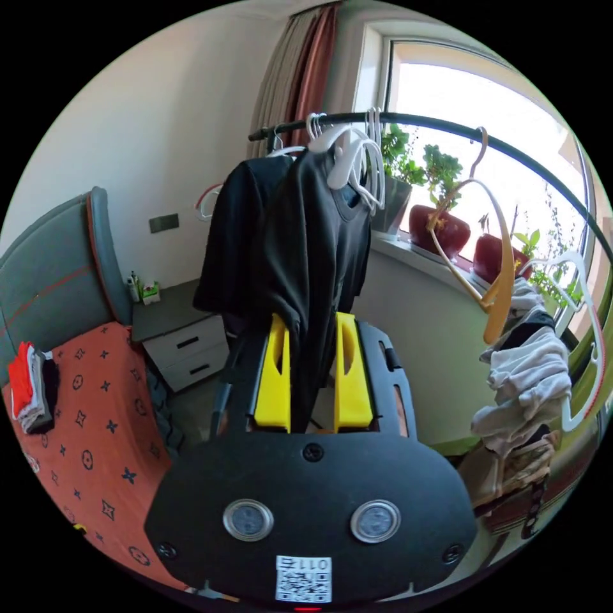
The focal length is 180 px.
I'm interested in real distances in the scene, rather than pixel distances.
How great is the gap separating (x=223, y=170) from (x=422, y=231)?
1.170 m

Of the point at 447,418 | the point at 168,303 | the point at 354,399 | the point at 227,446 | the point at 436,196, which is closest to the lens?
the point at 227,446

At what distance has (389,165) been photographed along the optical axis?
53.6 cm

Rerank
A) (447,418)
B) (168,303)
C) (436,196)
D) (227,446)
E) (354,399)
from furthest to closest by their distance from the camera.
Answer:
(168,303) > (447,418) > (436,196) > (354,399) > (227,446)

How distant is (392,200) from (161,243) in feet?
4.019

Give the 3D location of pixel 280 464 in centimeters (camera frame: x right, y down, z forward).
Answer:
(-0.8, 4.4, 4.0)

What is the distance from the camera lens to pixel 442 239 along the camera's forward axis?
0.473m

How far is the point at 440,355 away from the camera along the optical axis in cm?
61.0

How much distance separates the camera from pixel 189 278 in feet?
3.492

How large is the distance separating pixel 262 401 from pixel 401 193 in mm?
759

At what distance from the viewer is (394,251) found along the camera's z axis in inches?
23.99

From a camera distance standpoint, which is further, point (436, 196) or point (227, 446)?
point (436, 196)

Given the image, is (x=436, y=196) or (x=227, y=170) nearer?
(x=436, y=196)

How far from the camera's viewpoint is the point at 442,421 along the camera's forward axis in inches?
26.24

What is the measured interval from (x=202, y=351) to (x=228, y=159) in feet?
3.952

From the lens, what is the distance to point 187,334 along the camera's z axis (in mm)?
805

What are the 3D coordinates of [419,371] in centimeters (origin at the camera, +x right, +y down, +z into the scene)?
(51.4, 27.5, 70.6)

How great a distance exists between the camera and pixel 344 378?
0.237ft

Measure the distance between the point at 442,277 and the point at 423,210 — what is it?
239 millimetres

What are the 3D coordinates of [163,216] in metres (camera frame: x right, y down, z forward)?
(-0.842, -0.554, 0.755)

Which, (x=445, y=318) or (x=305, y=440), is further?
(x=445, y=318)

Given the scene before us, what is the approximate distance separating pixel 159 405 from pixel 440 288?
55.38 inches

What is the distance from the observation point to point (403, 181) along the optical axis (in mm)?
507
